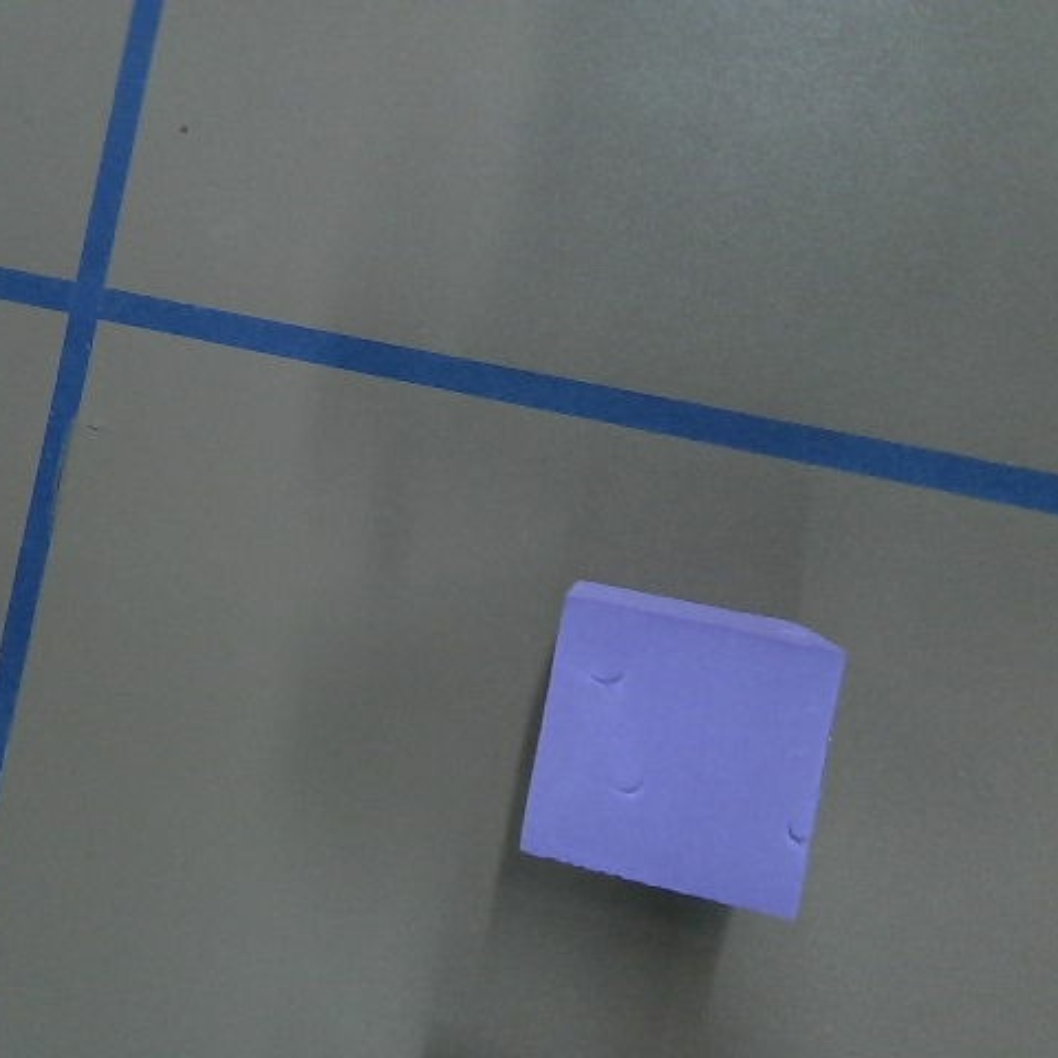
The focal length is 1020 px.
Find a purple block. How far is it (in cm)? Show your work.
Pixel: (688, 715)
Opposite edges: (543, 721), (820, 776)
Apparent size = √((820 - 543)² + (776 - 721)²) = 282 px
Physical size ≈ 6.1 cm
Distance from the camera = focal length · physical size / apparent size = 1020 · 6.1 / 282 = 22.1 cm
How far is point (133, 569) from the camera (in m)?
0.321
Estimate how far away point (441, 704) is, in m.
0.300
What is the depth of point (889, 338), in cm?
27.4
